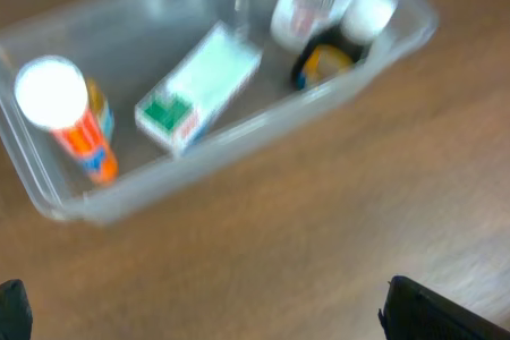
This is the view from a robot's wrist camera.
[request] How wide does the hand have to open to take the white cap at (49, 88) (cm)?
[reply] 3 centimetres.
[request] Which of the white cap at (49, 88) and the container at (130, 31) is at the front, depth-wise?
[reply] The white cap.
